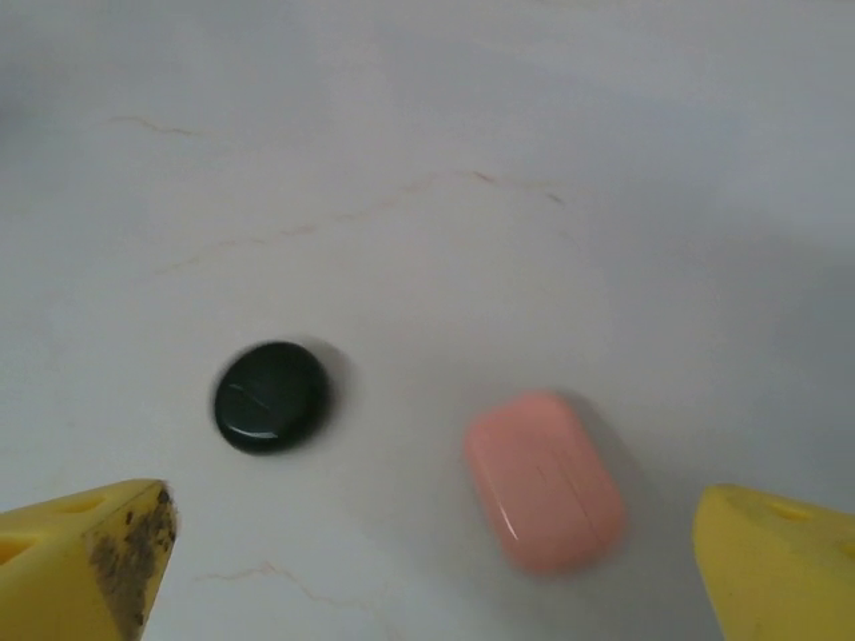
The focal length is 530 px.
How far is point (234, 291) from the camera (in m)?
0.264
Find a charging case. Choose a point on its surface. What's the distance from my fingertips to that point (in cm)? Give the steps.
Where the fingertips would meet: pixel (432, 508), depth ≈ 9.4 cm
Charging case: pixel (545, 478), depth ≈ 17.7 cm
Forward = object depth − fingertip depth = 17.7 − 9.4 = 8.3 cm
Right of the fingertips ≈ 4.0 cm
Down from the fingertips ≈ 2.0 cm
Straight-line distance = √(forward² + right² + down²) = √(8.3² + 4.0² + 2.0²) = 9.4 cm
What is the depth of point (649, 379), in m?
0.211
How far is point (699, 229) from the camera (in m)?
0.245
